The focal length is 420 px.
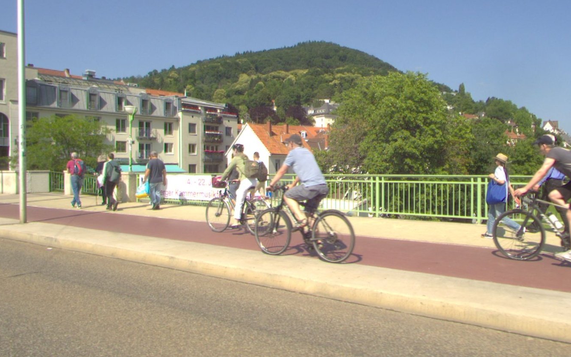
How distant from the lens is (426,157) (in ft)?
112

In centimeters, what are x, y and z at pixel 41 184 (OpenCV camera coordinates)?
(-1224, 27, 2258)

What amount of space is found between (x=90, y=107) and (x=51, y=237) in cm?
4755

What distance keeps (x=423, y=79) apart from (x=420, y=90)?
6.69 ft

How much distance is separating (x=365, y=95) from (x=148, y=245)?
31439mm

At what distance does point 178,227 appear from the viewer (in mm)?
9501

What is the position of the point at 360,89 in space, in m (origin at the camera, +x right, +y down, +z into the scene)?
(6.75, -7.61, 36.83)

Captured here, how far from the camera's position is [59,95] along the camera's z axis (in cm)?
4965

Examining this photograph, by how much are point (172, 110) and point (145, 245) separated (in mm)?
53795

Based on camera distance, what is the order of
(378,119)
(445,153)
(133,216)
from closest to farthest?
(133,216) → (378,119) → (445,153)

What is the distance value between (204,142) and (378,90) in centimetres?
3366

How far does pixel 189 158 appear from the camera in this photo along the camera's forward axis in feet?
197

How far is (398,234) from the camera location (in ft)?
25.9

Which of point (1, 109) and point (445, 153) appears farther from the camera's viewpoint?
point (1, 109)

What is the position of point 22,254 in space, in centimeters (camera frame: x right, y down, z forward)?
(-468, 131, 808)

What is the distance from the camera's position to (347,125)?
116ft

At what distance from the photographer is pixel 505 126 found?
48922 millimetres

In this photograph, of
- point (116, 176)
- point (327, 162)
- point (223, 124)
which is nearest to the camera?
point (327, 162)

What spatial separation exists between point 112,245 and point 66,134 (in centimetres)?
3763

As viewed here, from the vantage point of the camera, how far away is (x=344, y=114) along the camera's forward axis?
33.7 meters

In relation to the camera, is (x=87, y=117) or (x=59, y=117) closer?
(x=59, y=117)

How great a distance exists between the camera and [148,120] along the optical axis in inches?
2241

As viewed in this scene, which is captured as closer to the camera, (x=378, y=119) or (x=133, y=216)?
(x=133, y=216)
